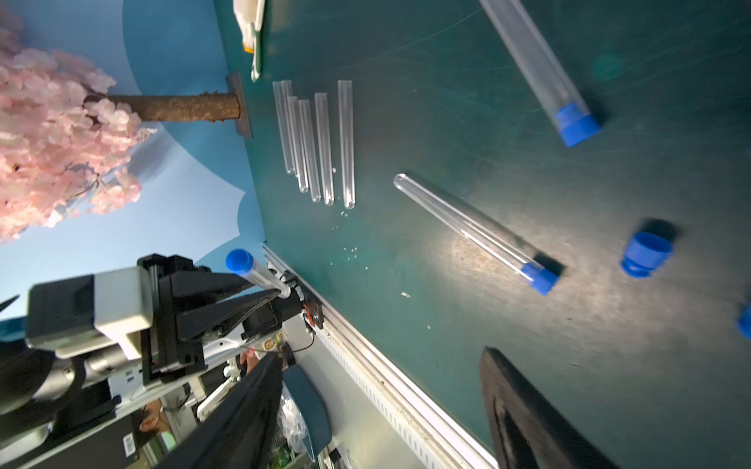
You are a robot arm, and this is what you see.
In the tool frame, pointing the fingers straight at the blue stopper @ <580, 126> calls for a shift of 4.3 inches to the right and 2.6 inches up.
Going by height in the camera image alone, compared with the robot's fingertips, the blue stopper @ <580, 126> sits higher.
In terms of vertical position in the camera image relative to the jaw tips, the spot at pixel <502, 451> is further down.
